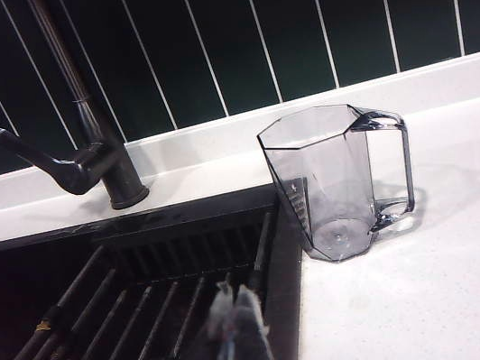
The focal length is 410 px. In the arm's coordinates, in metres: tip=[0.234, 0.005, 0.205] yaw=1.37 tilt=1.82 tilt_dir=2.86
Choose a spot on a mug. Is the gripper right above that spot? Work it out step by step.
Mug: pixel (329, 189)
Spot straight below the gripper: below the image
Gap right in the image ≈ 0.029 m
Gap up in the image ≈ 0.182 m
Image right, in the arm's axes = (cos(yaw), sin(yaw)) = (cos(1.37), sin(1.37)) = (0.199, 0.980)
Image up, in the arm's axes = (-sin(yaw), cos(yaw)) = (-0.980, 0.199)
Move = gap right × image right + gap up × image up = 0.029 × (0.199, 0.980) + 0.182 × (-0.980, 0.199) = (-0.173, 0.065) m
Goal = tip + move = (0.234, 0.005) + (-0.173, 0.065) = (0.061, 0.070) m
Distance to move = √((-0.173)² + 0.065²) = 0.185 m
Lined up (within 0.02 m)? 0.185 ≥ 0.02, so no
